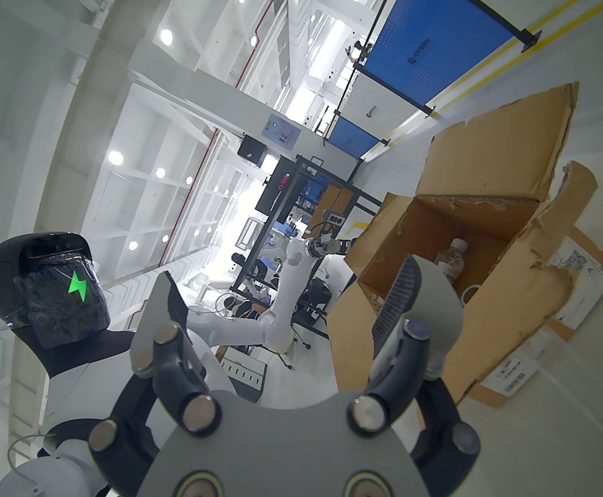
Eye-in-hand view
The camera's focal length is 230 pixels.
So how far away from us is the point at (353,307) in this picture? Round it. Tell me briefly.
Approximately 48cm.
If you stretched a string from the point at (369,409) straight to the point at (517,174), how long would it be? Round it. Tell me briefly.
Roughly 31cm in a straight line.
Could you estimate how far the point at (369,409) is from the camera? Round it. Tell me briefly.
About 6cm.
